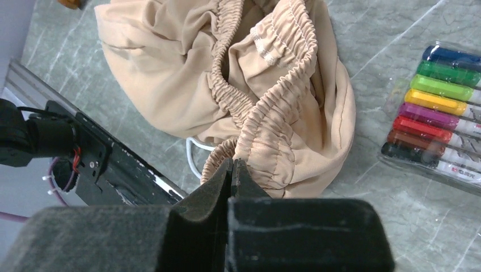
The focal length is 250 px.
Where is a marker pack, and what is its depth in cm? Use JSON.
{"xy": [431, 144], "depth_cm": 19.9}
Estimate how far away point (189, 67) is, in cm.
26.4
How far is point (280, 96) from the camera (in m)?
0.15
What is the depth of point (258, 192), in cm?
9.2
